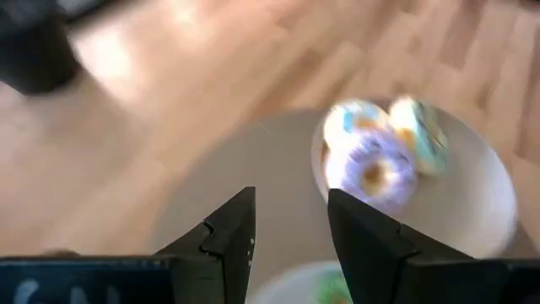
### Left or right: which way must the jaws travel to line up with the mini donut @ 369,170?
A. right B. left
A. right

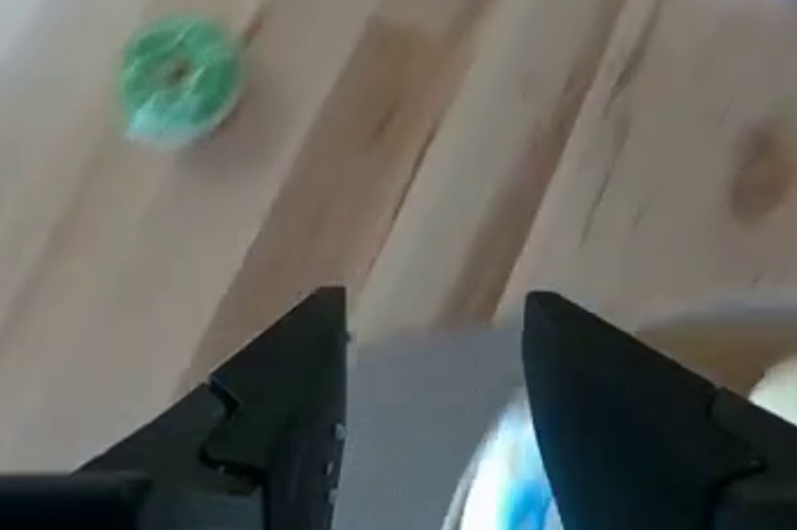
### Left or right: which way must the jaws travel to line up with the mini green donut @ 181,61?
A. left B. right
A. left

